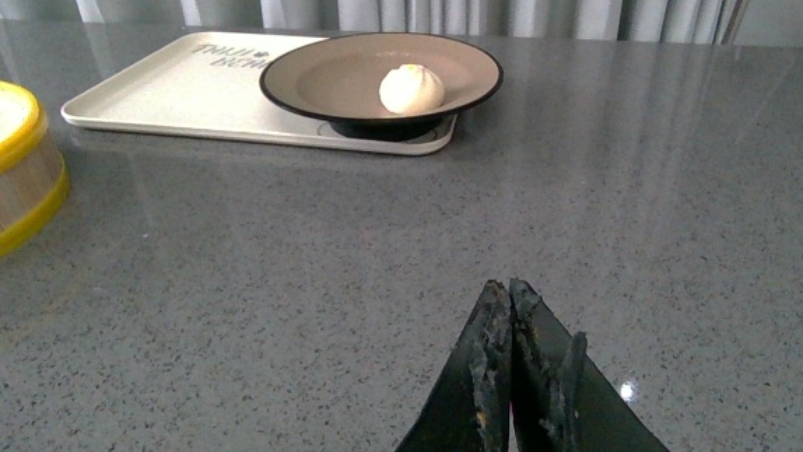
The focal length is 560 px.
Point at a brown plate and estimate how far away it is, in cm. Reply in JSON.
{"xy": [328, 79], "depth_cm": 55.4}
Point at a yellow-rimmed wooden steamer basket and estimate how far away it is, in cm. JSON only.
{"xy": [32, 165], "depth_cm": 37.6}
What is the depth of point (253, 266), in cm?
35.8
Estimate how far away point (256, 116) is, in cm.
54.5
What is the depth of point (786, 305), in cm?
33.6
